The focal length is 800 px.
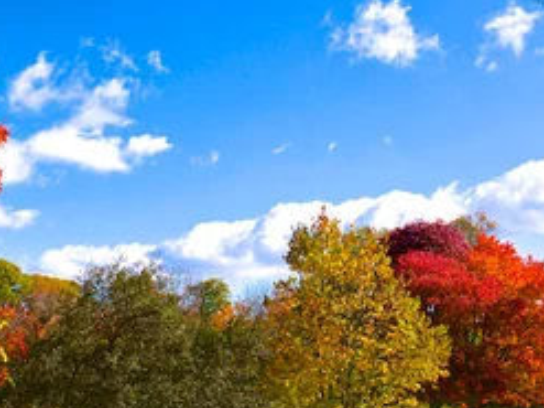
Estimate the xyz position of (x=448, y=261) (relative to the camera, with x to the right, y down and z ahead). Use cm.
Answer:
(817, 262, 3835)

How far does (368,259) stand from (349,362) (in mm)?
2151

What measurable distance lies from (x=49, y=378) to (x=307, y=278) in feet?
19.4

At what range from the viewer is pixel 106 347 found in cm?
1731

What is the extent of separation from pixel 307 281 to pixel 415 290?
20.3m

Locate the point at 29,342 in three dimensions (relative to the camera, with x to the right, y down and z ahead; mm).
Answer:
(-5407, 3079, 17575)

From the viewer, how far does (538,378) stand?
33984 mm

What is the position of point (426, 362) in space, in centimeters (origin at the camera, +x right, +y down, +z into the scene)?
(304, 314, 1642)

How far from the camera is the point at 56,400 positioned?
1728cm

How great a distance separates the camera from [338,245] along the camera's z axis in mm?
16868

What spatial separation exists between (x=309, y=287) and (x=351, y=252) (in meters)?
1.16

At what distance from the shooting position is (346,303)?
16.6m

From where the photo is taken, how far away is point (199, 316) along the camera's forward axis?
2006 centimetres

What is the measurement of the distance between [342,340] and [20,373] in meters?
6.99

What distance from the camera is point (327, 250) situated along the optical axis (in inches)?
662

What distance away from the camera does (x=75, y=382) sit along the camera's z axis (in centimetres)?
1718

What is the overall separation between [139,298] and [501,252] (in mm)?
23061

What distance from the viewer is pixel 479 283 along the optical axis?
114ft
